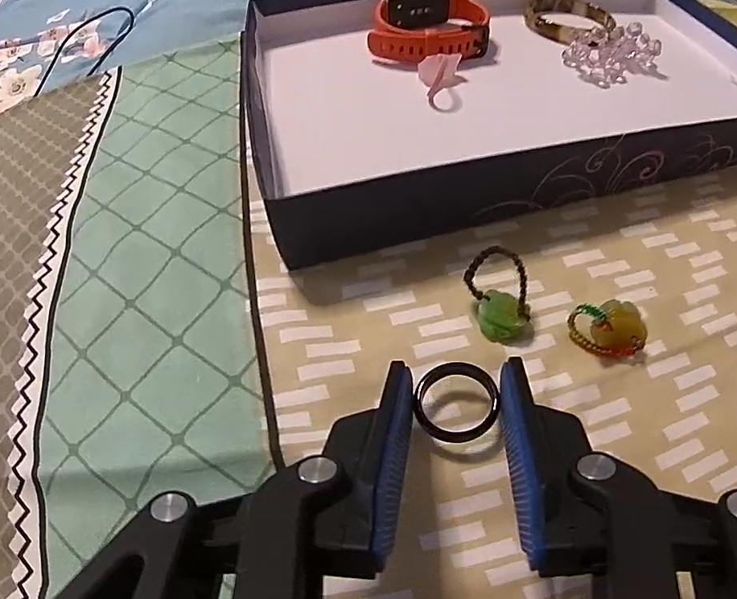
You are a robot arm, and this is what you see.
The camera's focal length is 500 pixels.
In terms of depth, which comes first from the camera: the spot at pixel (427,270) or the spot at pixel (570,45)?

the spot at pixel (427,270)

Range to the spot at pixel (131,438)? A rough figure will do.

134 mm

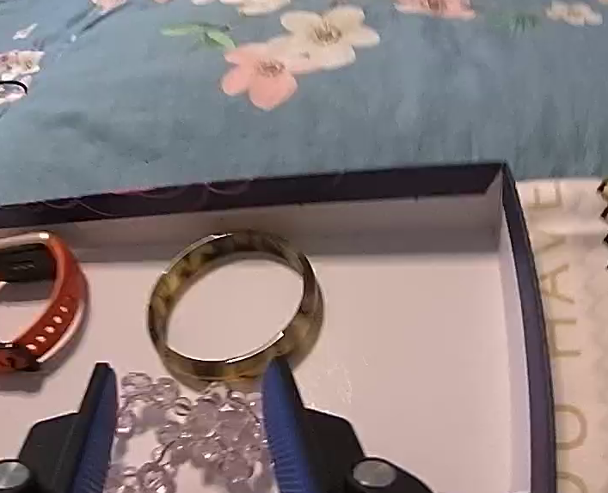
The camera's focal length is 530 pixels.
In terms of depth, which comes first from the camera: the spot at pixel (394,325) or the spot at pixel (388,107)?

the spot at pixel (394,325)

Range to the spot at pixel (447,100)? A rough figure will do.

353 mm

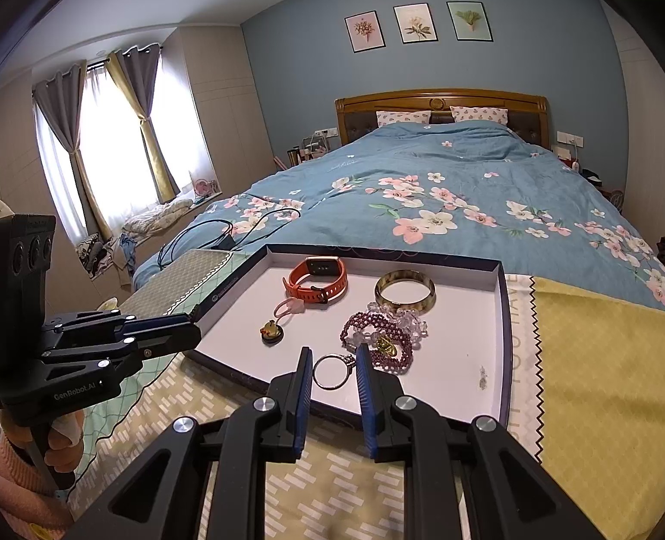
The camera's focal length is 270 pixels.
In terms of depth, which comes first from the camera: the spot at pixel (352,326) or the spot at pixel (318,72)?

the spot at pixel (352,326)

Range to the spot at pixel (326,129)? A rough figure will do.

2336 mm

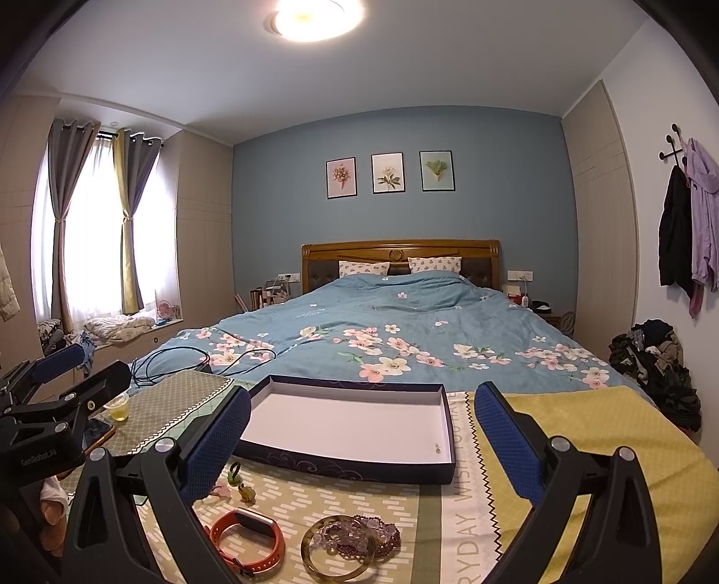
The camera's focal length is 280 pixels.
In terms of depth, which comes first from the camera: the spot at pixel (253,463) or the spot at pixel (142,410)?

the spot at pixel (253,463)

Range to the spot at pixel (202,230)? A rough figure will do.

2401 mm

